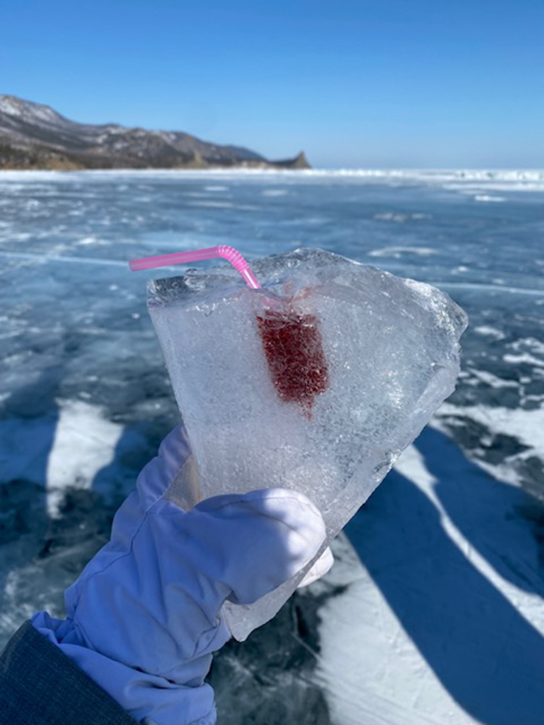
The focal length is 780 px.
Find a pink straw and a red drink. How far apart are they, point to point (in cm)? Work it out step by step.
Pink straw: at (198, 257), depth ≈ 48.5 cm
Red drink: at (295, 355), depth ≈ 45.1 cm
Difference in the image plane ≈ 8.5 cm
Depth difference = 48.5 − 45.1 = 3.4 cm
Straight-line distance = √(difference in the image plane² + depth difference²) = √(8.5² + 3.4²) = 9.2 cm
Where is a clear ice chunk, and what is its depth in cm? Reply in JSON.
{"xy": [302, 379], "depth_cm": 45.3}
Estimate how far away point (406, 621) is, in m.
0.66
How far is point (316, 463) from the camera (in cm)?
46.8
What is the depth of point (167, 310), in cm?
46.7
